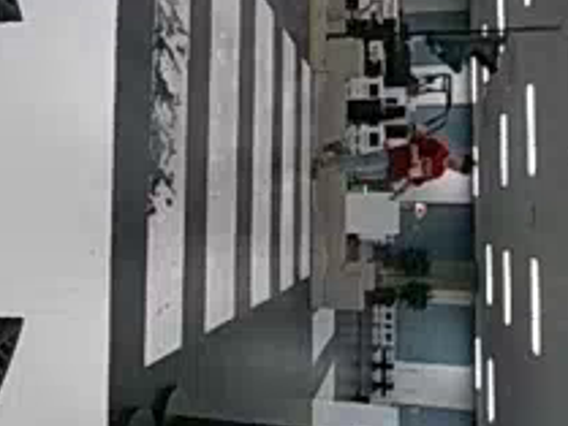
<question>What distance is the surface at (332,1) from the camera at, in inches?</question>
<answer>About 290.9 inches.</answer>
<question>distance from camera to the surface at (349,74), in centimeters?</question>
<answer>672.3 centimeters or so.</answer>
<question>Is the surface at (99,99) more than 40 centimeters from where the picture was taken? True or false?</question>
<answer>True.</answer>
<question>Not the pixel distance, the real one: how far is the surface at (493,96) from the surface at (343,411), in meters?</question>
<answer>roughly 6.805 meters</answer>
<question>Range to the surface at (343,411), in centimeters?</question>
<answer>About 721.0 centimeters from the camera.</answer>
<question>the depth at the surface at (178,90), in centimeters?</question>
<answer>269.7 centimeters, roughly.</answer>
